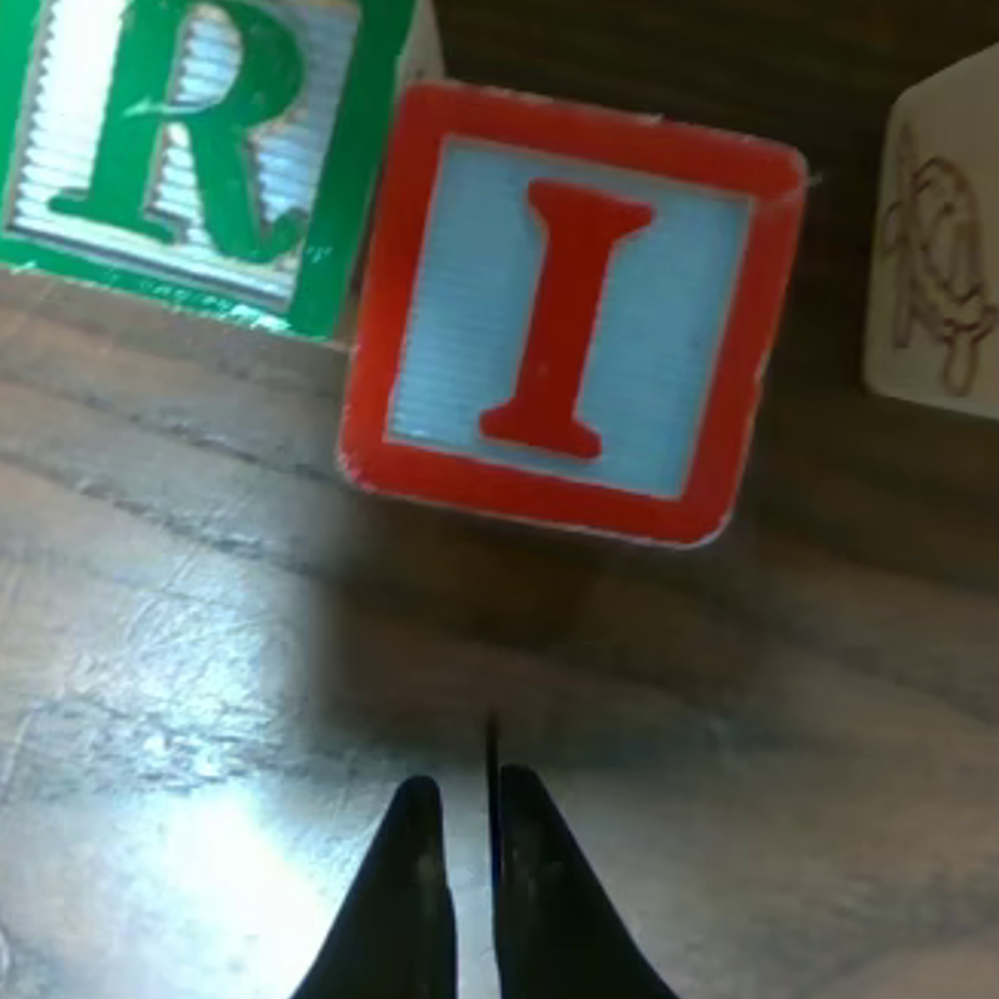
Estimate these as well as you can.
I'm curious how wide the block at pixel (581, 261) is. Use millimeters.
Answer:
30 millimeters
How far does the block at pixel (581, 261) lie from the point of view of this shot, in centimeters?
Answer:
7.2 centimeters
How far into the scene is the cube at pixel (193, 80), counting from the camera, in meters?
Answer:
0.071 meters
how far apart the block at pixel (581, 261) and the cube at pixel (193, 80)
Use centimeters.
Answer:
3.1 centimeters
